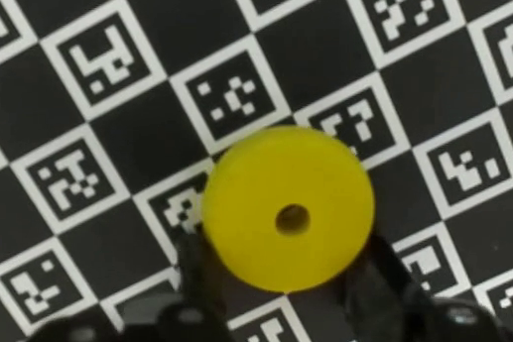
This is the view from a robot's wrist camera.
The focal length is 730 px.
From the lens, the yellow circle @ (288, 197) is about 149 mm away.
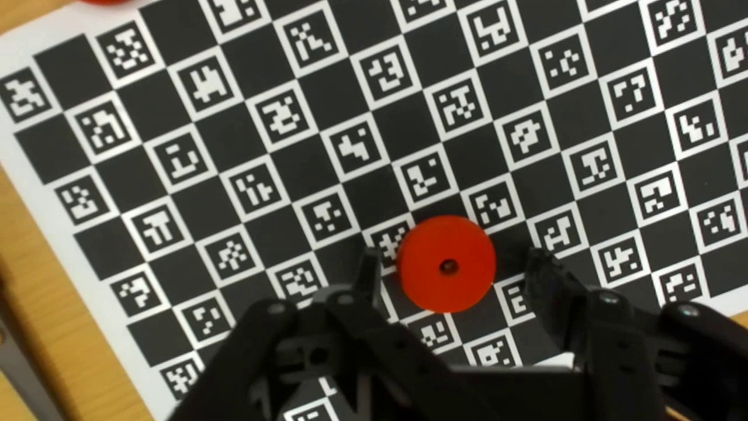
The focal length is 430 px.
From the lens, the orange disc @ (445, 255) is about 156 mm away.
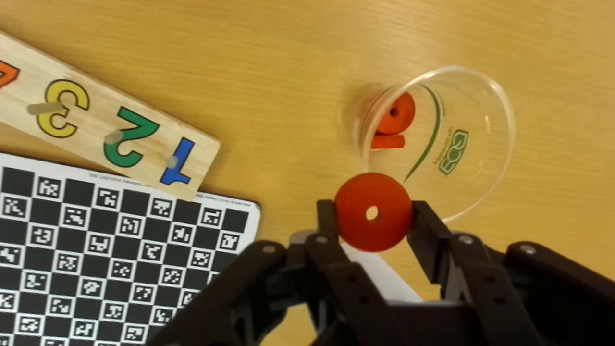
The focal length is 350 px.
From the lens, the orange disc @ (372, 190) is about 148 mm away.
